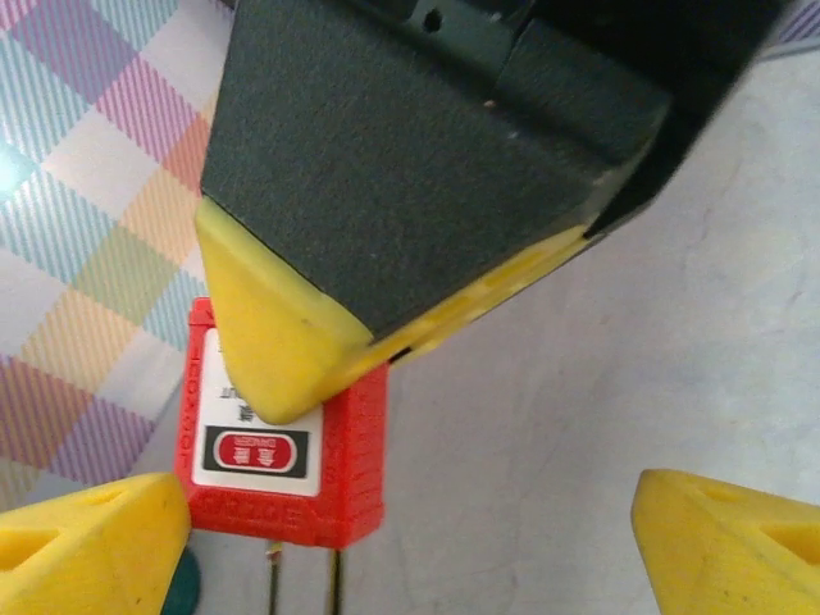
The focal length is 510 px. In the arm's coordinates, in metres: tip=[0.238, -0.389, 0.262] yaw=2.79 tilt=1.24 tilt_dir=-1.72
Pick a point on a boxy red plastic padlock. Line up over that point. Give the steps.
Boxy red plastic padlock: pixel (300, 483)
Where the gripper would land: (407, 499)
Error right in the image ≈ -0.013 m
Error up in the image ≈ 0.000 m
Image right, in the arm's axes = (cos(yaw), sin(yaw)) = (cos(2.79), sin(2.79)) = (-0.939, 0.344)
Image up, in the arm's axes = (-sin(yaw), cos(yaw)) = (-0.344, -0.939)
Move = error right · image right + error up · image up = -0.013 · (-0.939, 0.344) + 0.000 · (-0.344, -0.939) = (0.012, -0.004) m
Target = tip + move = (0.238, -0.389) + (0.012, -0.004) = (0.250, -0.393) m
Distance to move = √(0.012² + (-0.004)²) = 0.013 m
Lined up before moving (within 0.02 m)? 0.013 < 0.02, so yes
